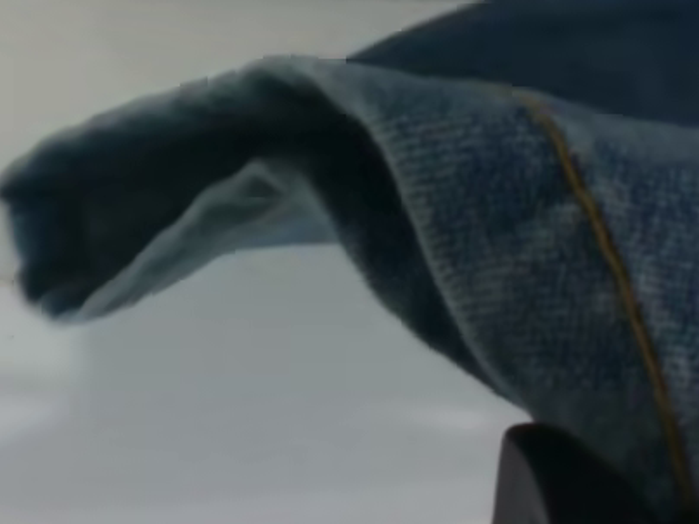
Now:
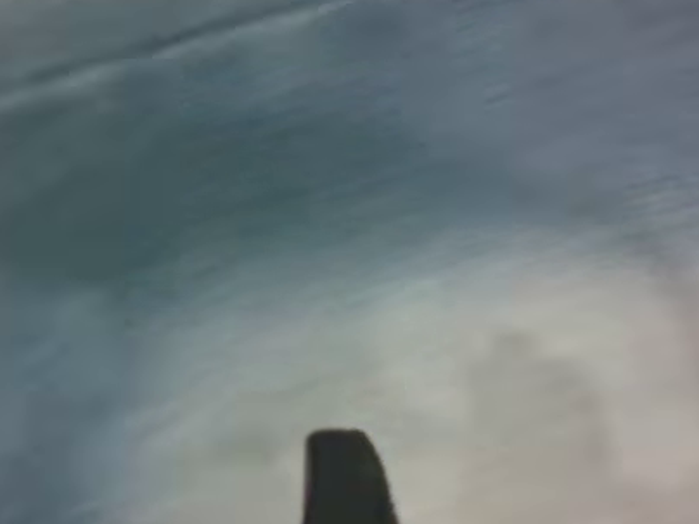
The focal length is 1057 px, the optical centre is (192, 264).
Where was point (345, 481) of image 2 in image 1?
on the gripper
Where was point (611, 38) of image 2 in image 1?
out of view
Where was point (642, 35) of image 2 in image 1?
out of view
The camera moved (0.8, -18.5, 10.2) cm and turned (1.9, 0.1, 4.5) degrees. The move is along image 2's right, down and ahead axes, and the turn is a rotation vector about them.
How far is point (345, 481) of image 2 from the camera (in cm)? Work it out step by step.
Same point in image 1: it moves with the camera, so can't triangulate
Depth ≈ 11.1 cm
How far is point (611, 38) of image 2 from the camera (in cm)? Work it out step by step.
Same point in image 1: out of view, so can't triangulate
Depth ≈ 28.1 cm
